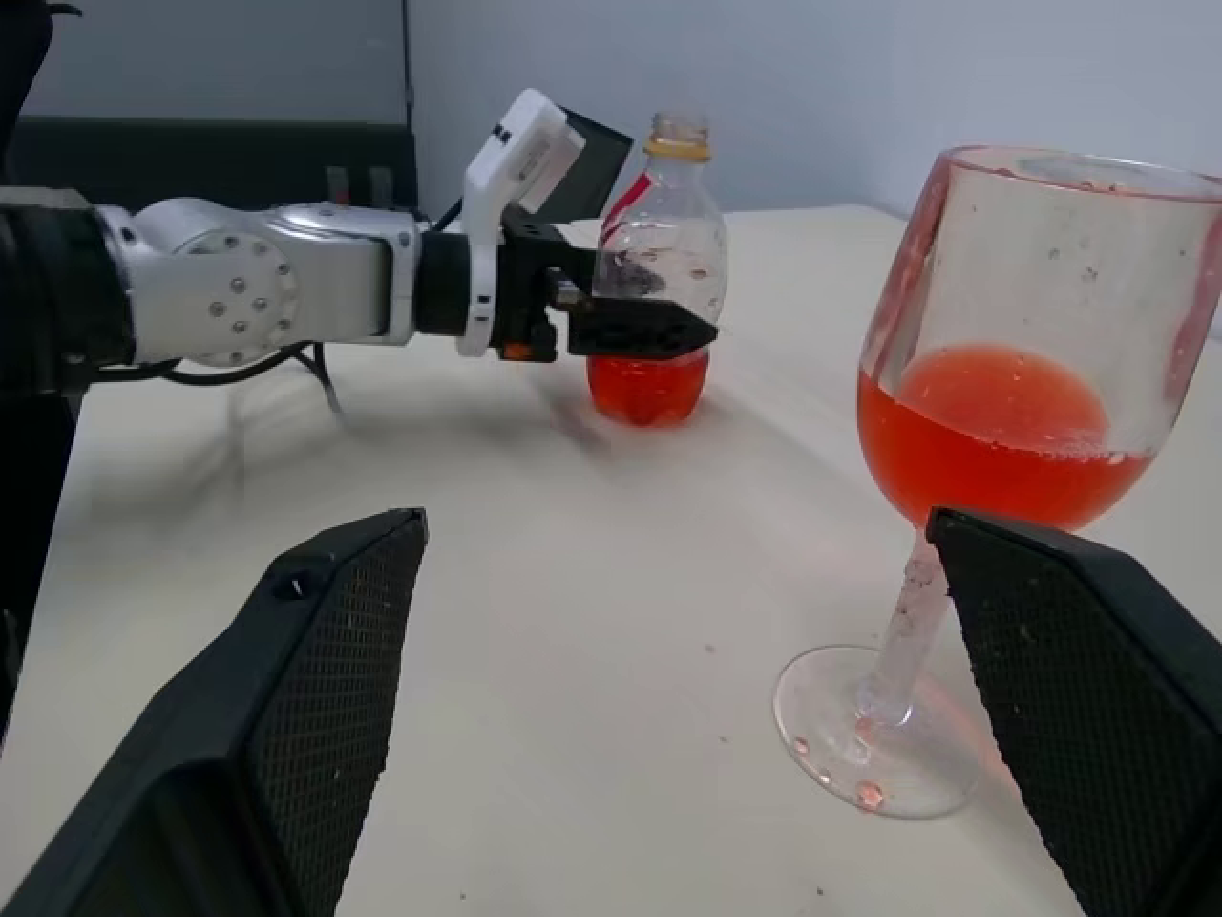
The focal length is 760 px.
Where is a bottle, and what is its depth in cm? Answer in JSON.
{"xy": [663, 234], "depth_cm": 34.4}
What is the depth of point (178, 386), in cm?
40.0
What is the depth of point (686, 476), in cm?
37.2
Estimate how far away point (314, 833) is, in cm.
6.8
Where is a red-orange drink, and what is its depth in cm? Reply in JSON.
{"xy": [642, 392], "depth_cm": 38.5}
